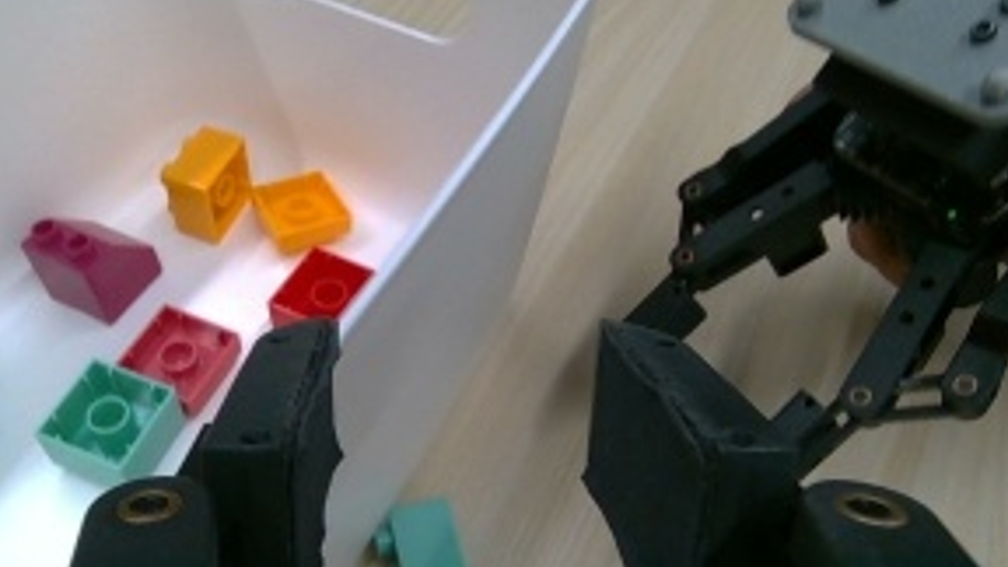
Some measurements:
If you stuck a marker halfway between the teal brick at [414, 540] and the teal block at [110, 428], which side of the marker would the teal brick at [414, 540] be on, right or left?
Right
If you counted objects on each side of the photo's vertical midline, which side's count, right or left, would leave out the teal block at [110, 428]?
Right
